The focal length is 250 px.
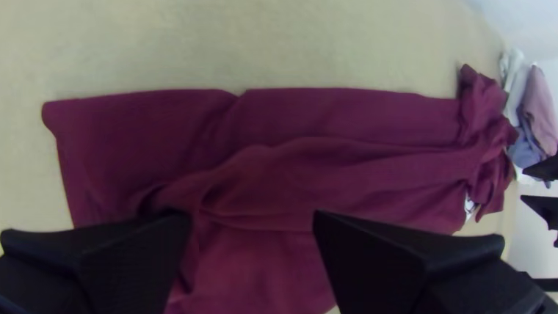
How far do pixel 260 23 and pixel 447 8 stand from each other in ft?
1.193

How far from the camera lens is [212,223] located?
142mm

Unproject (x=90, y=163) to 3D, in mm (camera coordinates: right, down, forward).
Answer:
(-106, 5, 115)

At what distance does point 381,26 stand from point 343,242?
0.752ft

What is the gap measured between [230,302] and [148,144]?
113 mm

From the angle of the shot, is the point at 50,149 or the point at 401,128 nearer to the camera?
the point at 50,149

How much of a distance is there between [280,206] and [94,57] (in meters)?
0.154

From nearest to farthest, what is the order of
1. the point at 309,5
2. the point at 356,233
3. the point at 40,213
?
the point at 356,233 → the point at 40,213 → the point at 309,5

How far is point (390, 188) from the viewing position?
192 millimetres

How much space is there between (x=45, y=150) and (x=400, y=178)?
26.3 cm

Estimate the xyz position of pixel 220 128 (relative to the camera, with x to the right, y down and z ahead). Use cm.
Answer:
(-3.3, -1.6, 14.3)

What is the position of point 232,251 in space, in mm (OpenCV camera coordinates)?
(-28, 58, 147)

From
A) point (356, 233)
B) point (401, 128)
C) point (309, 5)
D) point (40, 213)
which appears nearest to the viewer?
point (356, 233)

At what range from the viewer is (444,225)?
261mm

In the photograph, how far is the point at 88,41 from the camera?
0.386 feet

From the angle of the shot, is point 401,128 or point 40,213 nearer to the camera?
point 40,213

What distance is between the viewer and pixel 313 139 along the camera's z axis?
16.2cm

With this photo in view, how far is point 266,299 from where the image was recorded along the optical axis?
0.510 feet

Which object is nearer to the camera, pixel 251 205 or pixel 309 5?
pixel 251 205

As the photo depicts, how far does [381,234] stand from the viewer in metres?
0.065

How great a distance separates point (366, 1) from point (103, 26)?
9.32 inches

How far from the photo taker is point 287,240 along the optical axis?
0.531 feet

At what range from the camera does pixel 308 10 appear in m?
0.184
